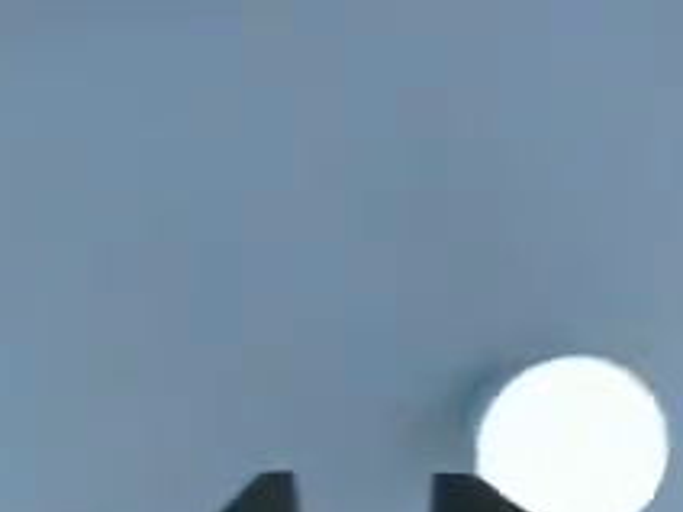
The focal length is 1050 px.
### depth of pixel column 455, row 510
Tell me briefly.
The camera is 94 mm from pixel column 455, row 510.

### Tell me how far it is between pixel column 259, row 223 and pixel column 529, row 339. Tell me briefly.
It comes to 62 mm.

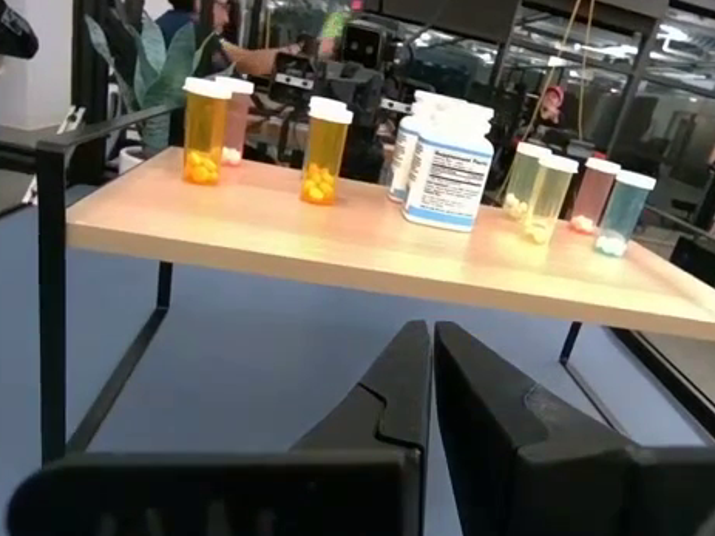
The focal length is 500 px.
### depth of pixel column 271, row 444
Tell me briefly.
The camera is 320 mm from pixel column 271, row 444.

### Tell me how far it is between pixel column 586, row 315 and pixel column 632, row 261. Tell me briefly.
It comes to 117 mm.

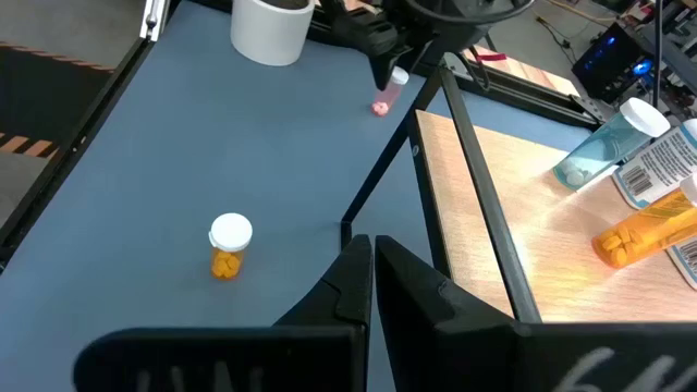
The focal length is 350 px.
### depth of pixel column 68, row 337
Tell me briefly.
The camera is 219 mm from pixel column 68, row 337.

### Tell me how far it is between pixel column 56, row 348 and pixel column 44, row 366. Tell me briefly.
It comes to 10 mm.

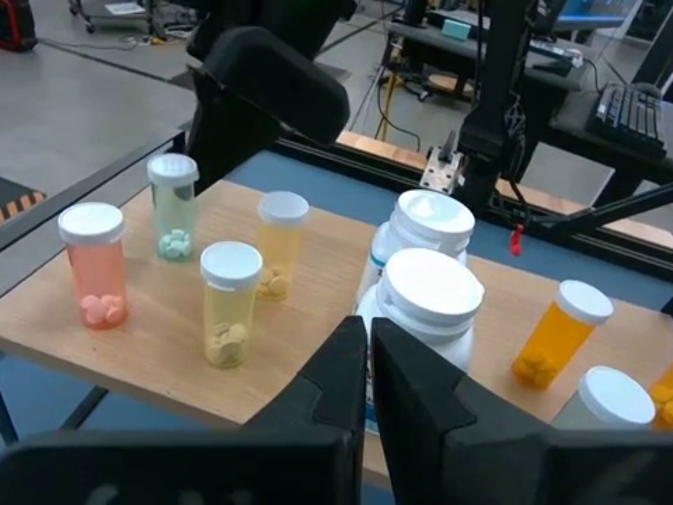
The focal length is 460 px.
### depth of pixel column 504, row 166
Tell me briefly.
The camera is 667 mm from pixel column 504, row 166.

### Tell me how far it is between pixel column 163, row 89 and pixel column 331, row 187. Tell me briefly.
It comes to 2816 mm.

